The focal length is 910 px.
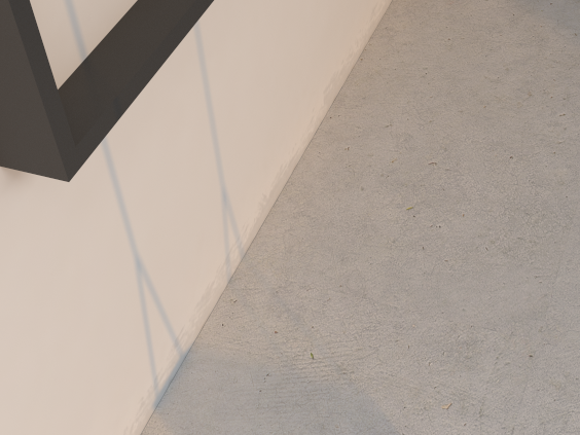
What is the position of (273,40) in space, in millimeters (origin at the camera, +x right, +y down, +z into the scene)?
(-37, -375, 1988)

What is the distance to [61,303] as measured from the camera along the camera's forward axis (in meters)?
1.39

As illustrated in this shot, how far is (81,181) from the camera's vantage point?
1377mm

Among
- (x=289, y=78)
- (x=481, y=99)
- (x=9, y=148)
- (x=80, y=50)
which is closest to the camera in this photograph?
(x=9, y=148)

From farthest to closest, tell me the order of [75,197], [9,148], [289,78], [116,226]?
[289,78] → [116,226] → [75,197] → [9,148]

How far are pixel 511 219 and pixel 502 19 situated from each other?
836 mm

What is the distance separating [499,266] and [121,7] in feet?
3.45

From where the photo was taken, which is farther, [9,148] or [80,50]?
[80,50]

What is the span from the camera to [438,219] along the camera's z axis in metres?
2.13

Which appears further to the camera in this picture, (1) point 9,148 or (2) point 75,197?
(2) point 75,197

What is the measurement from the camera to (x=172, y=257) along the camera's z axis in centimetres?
173

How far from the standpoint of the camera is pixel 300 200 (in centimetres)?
221

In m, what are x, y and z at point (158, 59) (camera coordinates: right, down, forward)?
(-0.19, -0.22, 1.31)

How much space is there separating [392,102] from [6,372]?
57.6 inches

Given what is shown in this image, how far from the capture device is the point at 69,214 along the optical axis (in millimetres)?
1361

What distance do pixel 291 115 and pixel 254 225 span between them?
0.29 m

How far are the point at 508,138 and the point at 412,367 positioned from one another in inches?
30.2

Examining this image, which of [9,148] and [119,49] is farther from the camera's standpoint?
[119,49]

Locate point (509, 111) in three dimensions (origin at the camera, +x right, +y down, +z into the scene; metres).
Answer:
(0.57, -0.27, 2.40)

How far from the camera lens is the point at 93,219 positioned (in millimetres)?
1429

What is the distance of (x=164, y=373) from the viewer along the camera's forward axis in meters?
1.80

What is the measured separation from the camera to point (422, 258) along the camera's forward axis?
6.71 ft

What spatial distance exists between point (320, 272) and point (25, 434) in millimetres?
853
